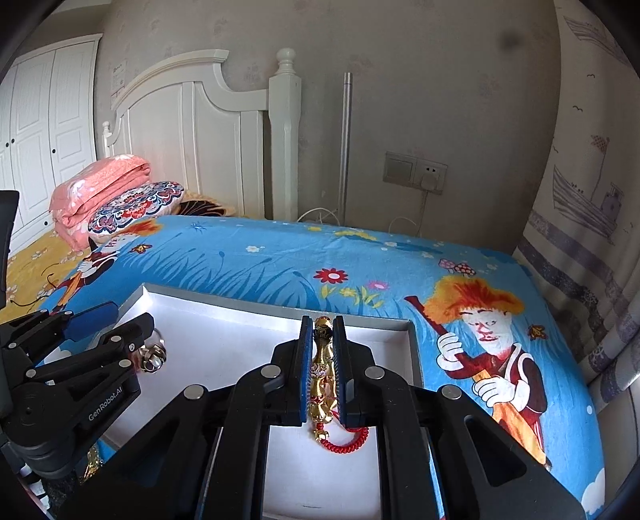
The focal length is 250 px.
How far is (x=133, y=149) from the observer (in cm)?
96.0

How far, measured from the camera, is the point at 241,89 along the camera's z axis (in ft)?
2.181

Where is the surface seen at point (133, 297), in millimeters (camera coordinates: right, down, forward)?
(-212, 37, 217)

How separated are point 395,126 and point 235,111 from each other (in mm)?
511

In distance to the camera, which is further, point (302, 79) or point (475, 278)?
point (302, 79)

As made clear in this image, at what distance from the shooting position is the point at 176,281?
11.48 inches

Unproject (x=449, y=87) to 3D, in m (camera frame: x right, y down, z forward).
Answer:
(0.336, -0.466, 0.459)

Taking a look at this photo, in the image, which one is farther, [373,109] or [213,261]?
[373,109]

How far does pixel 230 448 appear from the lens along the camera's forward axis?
4.1 cm

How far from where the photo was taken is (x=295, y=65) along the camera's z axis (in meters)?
0.569

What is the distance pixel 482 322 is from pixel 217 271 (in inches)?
13.65

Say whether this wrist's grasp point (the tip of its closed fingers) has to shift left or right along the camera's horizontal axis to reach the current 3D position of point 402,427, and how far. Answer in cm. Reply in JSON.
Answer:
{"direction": "right", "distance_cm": 1.9}

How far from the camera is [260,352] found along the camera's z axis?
20.6 cm

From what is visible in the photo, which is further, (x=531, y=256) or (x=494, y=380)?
(x=531, y=256)

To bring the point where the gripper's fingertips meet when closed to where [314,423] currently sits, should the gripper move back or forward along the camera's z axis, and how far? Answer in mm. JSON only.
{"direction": "forward", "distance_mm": 26}

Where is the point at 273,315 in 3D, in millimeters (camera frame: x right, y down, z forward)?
(-45, 47, 223)

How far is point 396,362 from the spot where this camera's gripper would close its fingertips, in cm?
10.8

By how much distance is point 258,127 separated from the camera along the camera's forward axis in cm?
67.4

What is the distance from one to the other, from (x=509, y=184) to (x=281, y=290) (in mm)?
667

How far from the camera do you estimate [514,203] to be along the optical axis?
1.747ft

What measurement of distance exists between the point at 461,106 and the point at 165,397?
0.795m

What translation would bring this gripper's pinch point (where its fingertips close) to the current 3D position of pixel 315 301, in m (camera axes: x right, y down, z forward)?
(-0.008, 0.004, 0.147)

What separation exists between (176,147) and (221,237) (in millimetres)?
787

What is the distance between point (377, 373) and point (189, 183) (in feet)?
3.548

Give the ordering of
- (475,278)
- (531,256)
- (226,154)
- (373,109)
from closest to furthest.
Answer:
(475,278) → (531,256) → (373,109) → (226,154)

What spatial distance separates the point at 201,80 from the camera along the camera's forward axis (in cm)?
63.9

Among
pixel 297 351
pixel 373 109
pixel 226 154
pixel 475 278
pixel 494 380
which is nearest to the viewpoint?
pixel 297 351
